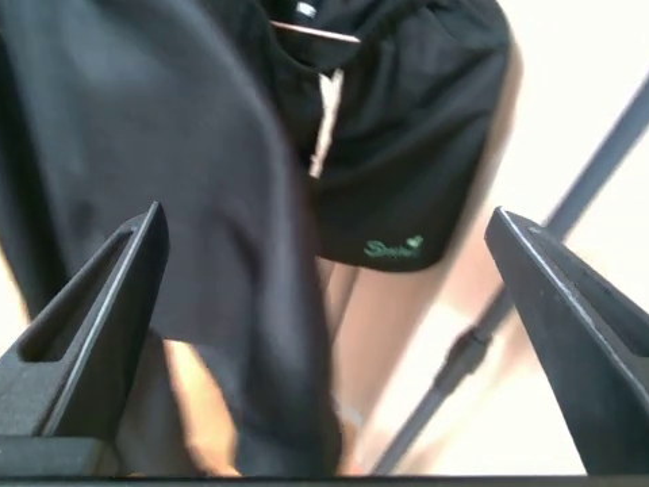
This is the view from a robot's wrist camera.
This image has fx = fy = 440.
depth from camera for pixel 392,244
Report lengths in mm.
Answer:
681 mm.
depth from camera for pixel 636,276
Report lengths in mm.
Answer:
474 mm.
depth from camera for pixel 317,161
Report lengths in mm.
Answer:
593 mm.
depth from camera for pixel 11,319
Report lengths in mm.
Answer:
1085 mm.
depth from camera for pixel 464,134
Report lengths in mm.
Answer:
544 mm.
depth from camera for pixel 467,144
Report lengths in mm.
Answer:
553 mm.
